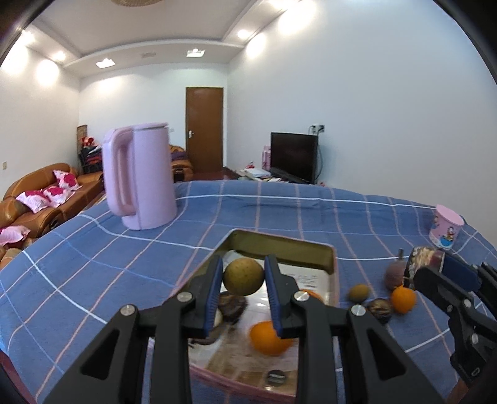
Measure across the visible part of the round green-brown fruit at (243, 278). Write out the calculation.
Real span ≈ 2.5 cm
Edge pixels: (243, 257), (243, 296)
Apparent span = 296 - 257 = 39 px
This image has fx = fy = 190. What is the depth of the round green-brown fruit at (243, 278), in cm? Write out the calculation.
Depth = focal length · real span / apparent span = 190 · 2.5 / 39 = 12.2 cm
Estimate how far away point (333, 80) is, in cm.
123.1
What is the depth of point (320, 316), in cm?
6.3
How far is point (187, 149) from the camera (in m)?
3.983
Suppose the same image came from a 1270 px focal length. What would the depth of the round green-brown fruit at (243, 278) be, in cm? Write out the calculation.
Depth = focal length · real span / apparent span = 1270 · 2.5 / 39 = 81.4 cm
